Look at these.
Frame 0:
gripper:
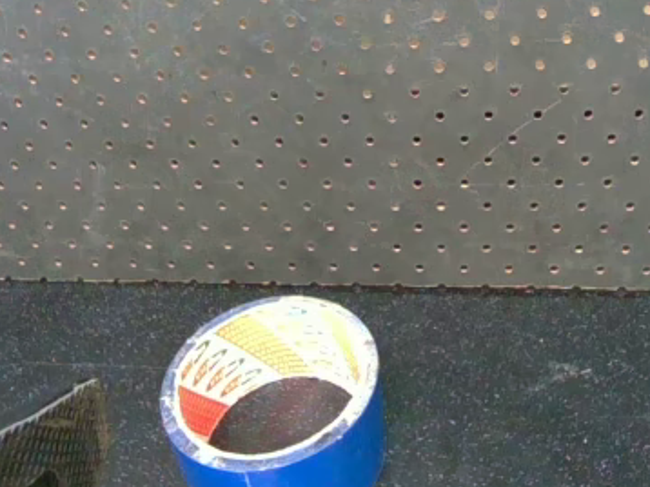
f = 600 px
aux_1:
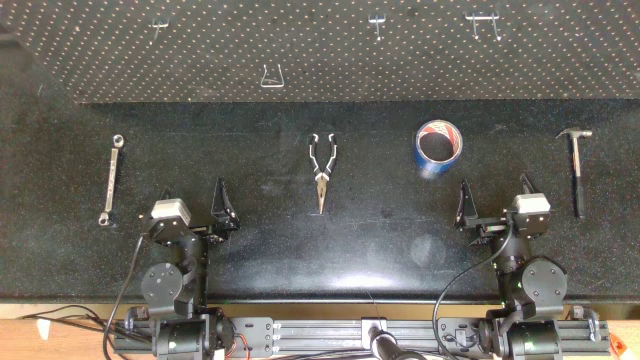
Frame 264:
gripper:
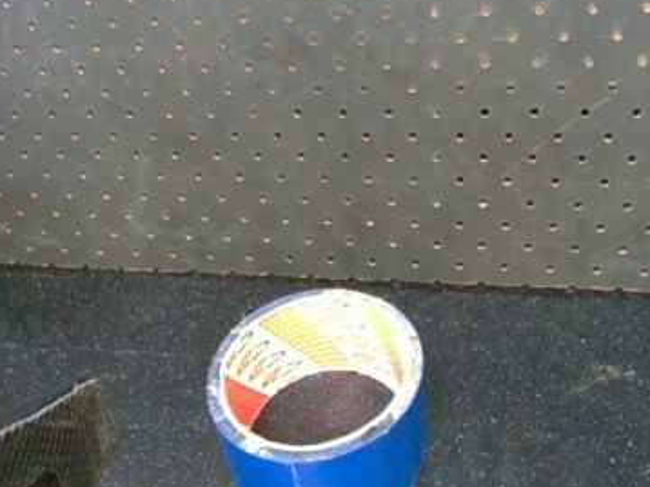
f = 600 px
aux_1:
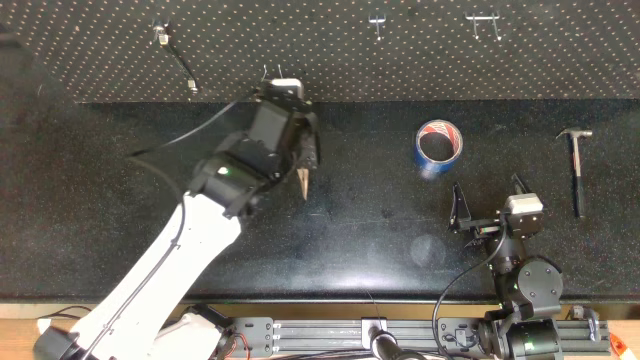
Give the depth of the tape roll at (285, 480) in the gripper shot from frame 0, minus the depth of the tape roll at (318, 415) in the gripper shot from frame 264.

-6.7 cm

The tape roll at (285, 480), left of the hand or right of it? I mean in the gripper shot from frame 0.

Left

